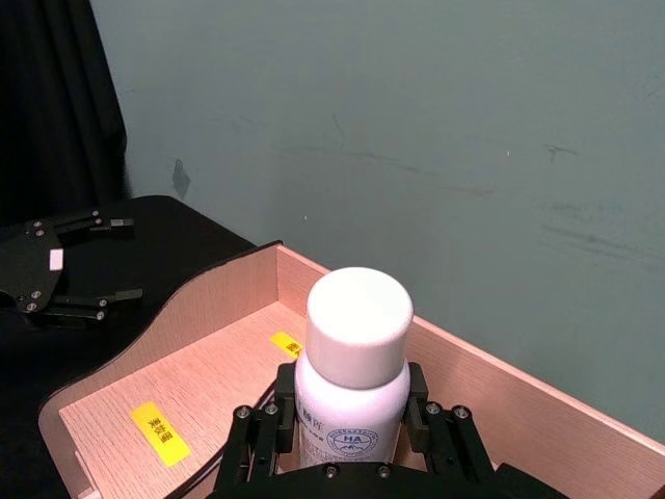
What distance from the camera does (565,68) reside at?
0.28 m

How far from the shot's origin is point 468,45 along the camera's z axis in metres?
0.32

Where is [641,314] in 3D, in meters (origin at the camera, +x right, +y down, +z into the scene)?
(0.227, 0.047, 0.296)

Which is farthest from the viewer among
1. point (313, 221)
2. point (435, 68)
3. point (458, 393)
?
point (313, 221)

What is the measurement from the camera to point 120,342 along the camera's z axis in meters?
0.42

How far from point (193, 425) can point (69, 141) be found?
78.1 centimetres

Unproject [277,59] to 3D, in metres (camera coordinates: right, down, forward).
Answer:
(-0.061, -0.222, 0.475)

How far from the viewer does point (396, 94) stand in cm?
38.1

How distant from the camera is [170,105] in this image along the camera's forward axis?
0.69 metres

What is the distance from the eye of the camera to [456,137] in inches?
13.89

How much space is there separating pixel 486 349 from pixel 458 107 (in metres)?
0.23

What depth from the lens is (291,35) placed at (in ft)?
1.47

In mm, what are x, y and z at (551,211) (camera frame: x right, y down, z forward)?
(173, -30, 318)

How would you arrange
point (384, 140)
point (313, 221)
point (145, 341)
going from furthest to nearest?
point (313, 221)
point (384, 140)
point (145, 341)

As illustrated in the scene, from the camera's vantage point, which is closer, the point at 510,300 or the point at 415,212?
the point at 510,300

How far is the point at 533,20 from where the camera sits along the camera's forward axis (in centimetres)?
28.4

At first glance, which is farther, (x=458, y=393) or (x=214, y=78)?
(x=214, y=78)

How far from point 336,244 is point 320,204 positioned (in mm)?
53

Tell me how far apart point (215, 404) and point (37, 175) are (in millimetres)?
835

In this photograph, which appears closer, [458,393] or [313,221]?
[458,393]

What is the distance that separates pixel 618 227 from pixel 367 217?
0.24 metres

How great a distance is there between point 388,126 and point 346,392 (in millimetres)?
320

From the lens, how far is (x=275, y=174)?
547mm
